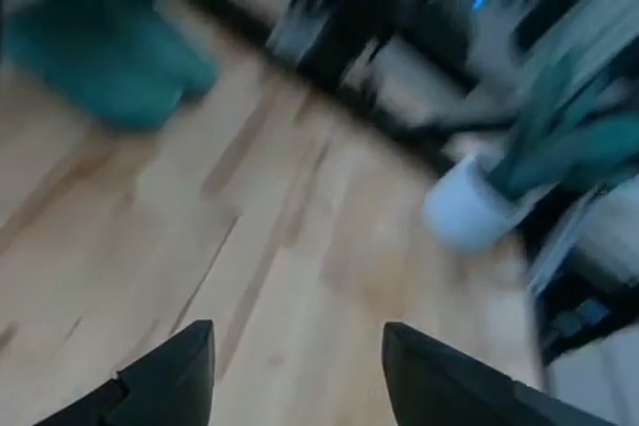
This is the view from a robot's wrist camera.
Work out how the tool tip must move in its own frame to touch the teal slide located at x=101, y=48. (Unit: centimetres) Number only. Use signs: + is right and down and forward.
-15, -9, 36
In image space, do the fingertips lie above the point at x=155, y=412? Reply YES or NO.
YES
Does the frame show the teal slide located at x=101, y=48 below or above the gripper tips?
above
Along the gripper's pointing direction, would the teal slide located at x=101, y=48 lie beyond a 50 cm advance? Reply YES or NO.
NO
